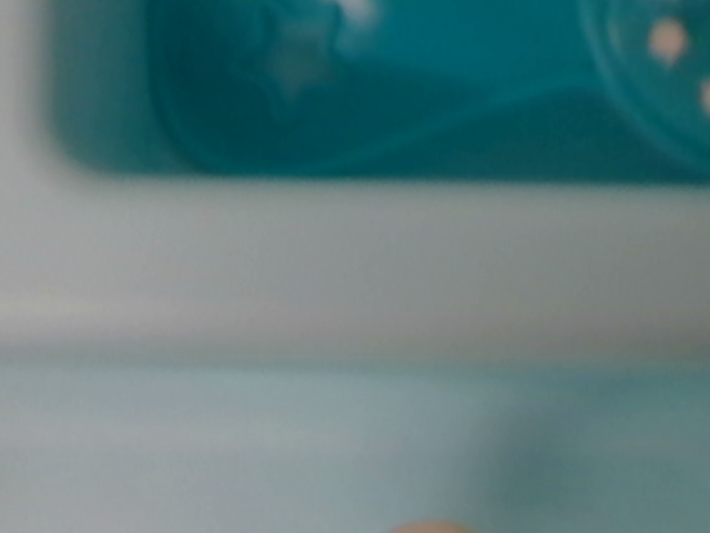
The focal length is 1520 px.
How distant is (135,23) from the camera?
0.172m

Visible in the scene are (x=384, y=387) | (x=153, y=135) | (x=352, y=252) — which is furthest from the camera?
(x=384, y=387)

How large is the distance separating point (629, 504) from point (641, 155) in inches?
2.80

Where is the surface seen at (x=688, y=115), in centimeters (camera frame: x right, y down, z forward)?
(3.1, -1.4, 13.8)

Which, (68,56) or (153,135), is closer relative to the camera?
(68,56)

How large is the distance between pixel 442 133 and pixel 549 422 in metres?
0.052

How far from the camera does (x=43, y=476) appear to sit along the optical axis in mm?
208

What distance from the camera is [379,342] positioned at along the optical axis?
0.146 meters

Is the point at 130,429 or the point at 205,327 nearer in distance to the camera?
the point at 205,327

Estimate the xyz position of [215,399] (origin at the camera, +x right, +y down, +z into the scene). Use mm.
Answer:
(-19, 18, 206)

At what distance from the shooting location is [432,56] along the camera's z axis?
169 millimetres

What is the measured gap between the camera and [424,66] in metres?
0.170

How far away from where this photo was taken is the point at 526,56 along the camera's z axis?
0.159m

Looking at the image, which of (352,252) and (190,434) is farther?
(190,434)

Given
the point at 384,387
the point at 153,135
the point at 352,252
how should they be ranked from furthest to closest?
1. the point at 384,387
2. the point at 153,135
3. the point at 352,252

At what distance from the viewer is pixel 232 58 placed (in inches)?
6.99

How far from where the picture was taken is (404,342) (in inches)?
5.72

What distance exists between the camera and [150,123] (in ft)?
0.570

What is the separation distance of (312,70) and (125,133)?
0.079ft

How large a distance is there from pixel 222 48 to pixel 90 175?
1.41 inches

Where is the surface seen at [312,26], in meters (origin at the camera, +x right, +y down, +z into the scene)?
(-0.005, -0.027, 0.175)

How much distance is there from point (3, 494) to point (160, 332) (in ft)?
0.236

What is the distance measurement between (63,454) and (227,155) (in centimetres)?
5.4
